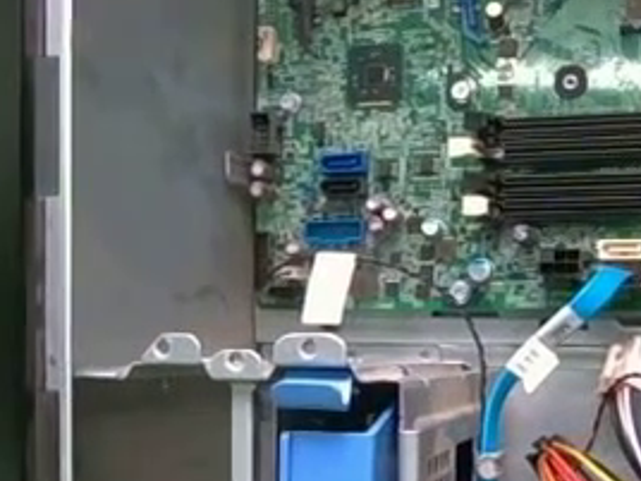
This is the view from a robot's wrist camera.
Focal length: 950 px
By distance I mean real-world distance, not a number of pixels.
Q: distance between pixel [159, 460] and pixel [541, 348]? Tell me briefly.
roughly 12.7 cm
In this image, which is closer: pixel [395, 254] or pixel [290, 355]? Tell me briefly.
Should be pixel [290, 355].
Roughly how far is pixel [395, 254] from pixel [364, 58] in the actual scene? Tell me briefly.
I get 7.4 cm.
